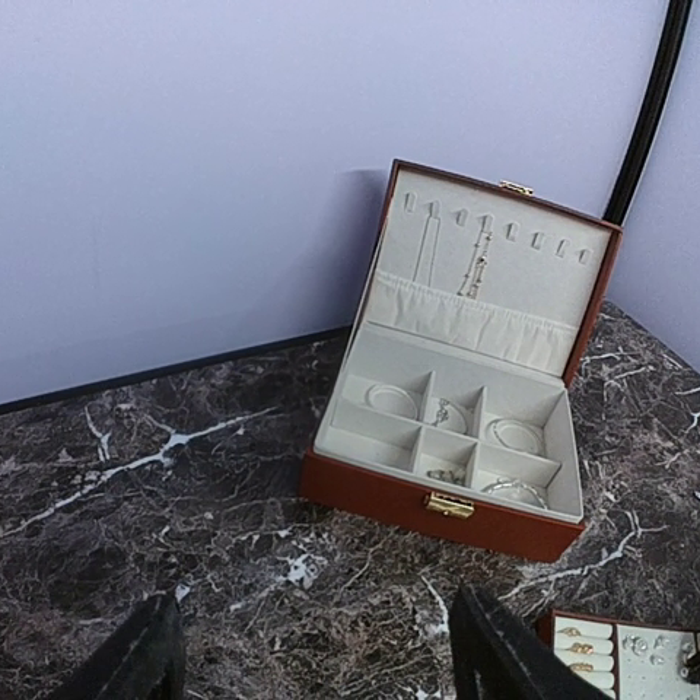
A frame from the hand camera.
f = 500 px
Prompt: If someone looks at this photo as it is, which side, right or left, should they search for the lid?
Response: Right.

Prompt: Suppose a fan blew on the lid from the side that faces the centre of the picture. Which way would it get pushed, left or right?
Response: Right.

